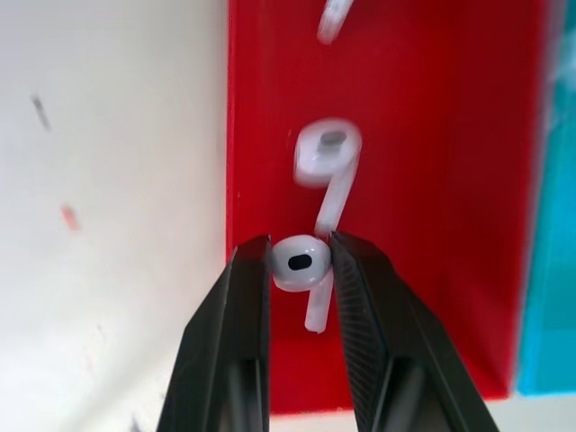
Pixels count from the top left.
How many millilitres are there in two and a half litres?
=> There are 2,500 millilitres in two and a half litres.
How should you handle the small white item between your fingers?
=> Grip it gently but firmly, since it is small and smooth and could slip out or be scratched.
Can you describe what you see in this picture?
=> Two dark gripper fingers hold a small white object with a black oval mark over a red tray containing a few other white pieces, with a pale surface on the left and something bright blue on the right.
What's the camera's distance to the earbud at pixel (297,262)? Roughly is fine.
=> approximately 9 centimeters
